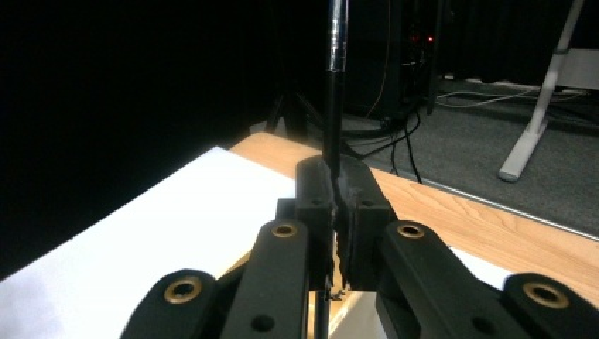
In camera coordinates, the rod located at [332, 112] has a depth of 0.098 meters.
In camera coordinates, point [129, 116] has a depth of 0.811 meters.
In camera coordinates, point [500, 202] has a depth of 1.146 meters.
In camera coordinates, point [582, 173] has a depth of 1.194 meters.
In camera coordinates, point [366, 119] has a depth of 1.723 meters.
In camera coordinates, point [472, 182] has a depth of 1.252 meters.
